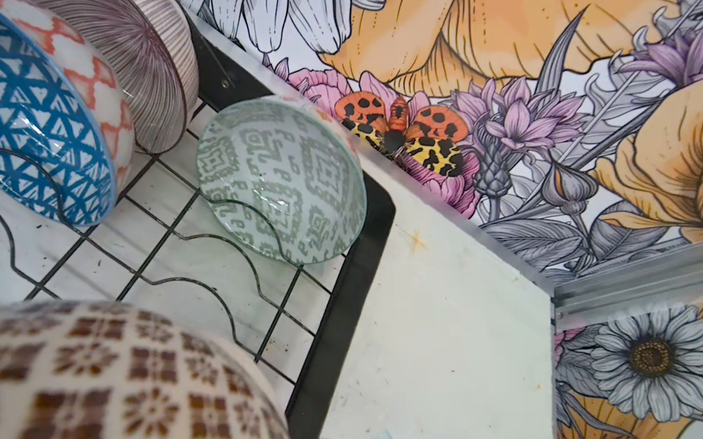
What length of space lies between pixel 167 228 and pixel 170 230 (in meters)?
0.022

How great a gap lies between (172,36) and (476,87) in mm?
277

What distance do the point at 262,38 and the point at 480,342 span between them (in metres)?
0.360

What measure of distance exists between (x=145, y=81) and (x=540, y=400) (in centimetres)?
45.6

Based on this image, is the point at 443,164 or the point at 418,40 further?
the point at 443,164

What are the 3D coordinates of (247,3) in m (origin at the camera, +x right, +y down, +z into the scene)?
(-0.101, -0.191, 0.366)

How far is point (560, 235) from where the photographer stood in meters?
0.490

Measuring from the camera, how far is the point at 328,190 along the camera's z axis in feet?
0.949

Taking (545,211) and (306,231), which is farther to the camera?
(545,211)

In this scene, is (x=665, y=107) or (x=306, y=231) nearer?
(x=306, y=231)

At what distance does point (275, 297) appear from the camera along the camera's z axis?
283 millimetres

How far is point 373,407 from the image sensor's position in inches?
11.88

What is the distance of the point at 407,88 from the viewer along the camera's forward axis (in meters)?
0.397

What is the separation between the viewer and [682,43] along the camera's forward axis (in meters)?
0.327

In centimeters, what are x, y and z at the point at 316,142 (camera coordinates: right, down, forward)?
(-2.7, -5.0, 27.3)

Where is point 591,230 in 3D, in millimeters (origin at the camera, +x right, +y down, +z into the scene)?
(261, 14, 475)

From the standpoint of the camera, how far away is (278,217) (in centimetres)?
30.0

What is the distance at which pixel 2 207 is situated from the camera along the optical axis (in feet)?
0.674

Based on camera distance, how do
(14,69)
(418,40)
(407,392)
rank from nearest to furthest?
(14,69), (407,392), (418,40)

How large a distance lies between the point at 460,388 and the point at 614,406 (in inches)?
8.32

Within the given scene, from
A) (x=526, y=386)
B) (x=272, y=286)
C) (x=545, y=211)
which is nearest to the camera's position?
(x=272, y=286)

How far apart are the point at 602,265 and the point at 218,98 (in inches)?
18.72

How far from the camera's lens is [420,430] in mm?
319
